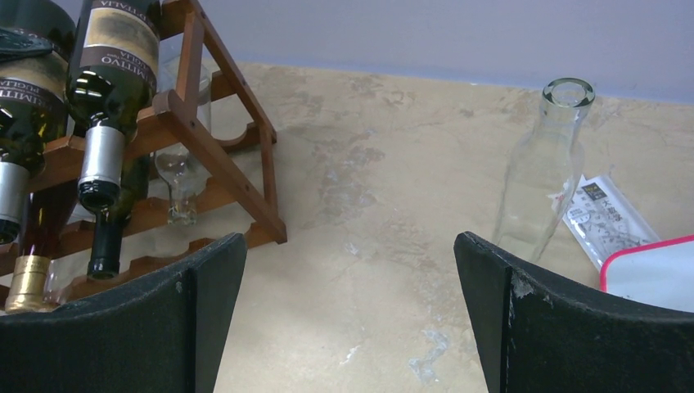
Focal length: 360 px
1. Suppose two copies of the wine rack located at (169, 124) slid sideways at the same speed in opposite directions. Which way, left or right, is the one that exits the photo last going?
Right
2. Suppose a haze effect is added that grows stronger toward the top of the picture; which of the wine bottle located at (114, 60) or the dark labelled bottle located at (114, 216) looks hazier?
The wine bottle
